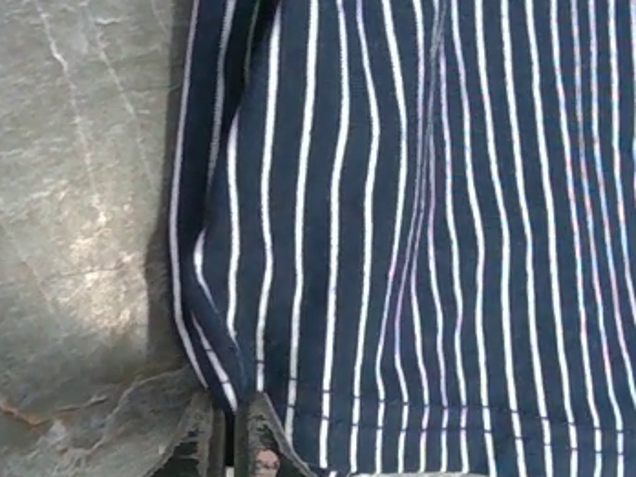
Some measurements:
please estimate depth for point (163,421)
[A] 14.4 cm [B] 6.9 cm
[A]
depth of point (556,379)
[A] 28.0 cm [B] 13.6 cm [C] 19.5 cm [D] 9.5 cm
[C]
Give me the depth of point (452,282).
[A] 17.8 cm [B] 37.0 cm [C] 8.5 cm
[A]
Which one is closer to the lens, point (220,382) or point (432,136), in this image?
[A] point (220,382) [B] point (432,136)
[A]
What distance is point (609,170) from the camera at?
[A] 20.0 cm [B] 13.1 cm
[A]
